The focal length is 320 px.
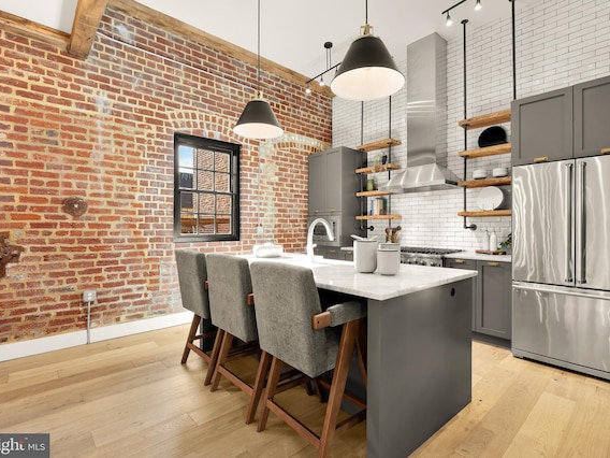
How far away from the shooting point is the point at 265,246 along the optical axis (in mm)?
3096

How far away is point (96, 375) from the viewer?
2795 mm

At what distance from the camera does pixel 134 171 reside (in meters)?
3.89

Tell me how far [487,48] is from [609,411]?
404 cm

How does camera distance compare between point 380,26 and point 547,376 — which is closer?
point 547,376

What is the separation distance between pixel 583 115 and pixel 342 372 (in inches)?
116

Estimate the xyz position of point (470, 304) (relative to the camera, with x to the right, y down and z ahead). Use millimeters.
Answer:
(1160, 529, 2208)

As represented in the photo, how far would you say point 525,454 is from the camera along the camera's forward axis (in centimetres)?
171

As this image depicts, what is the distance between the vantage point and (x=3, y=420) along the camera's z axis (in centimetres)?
216

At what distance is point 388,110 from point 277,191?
2.24 meters

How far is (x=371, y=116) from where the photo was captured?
548cm

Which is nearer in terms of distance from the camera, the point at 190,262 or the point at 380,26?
the point at 190,262

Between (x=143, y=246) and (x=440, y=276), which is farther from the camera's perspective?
(x=143, y=246)

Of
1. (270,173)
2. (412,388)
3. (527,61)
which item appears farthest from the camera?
(270,173)

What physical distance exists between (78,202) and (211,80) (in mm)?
2308

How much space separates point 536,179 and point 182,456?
344cm

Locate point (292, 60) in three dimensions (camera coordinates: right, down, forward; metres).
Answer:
(-0.18, -2.54, 4.91)

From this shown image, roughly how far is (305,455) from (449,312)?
118cm

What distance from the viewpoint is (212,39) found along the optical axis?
4.39 meters

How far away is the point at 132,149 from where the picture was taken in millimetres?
3883

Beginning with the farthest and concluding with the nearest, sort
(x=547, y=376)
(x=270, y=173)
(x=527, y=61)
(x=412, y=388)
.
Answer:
(x=270, y=173) → (x=527, y=61) → (x=547, y=376) → (x=412, y=388)

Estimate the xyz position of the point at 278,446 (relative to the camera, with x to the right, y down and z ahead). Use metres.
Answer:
(-0.15, 1.23, 1.83)

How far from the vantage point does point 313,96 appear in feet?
19.2
